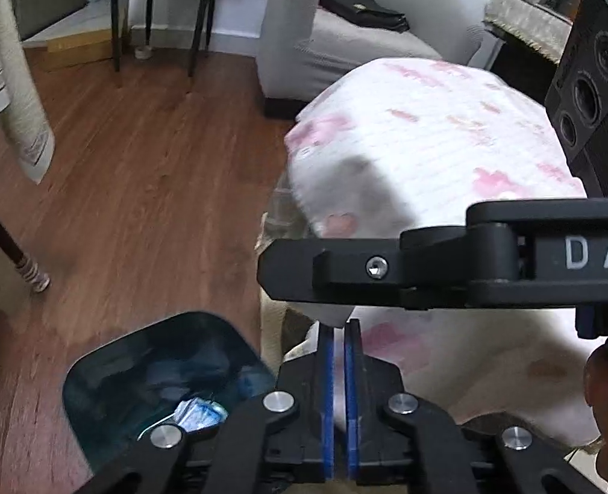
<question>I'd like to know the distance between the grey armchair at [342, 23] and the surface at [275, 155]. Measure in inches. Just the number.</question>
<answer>20.2</answer>
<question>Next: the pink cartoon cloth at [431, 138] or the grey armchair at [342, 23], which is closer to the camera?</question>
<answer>pink cartoon cloth</answer>
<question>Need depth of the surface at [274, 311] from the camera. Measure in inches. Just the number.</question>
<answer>29.9</answer>
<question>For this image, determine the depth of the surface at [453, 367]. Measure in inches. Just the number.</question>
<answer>8.0</answer>
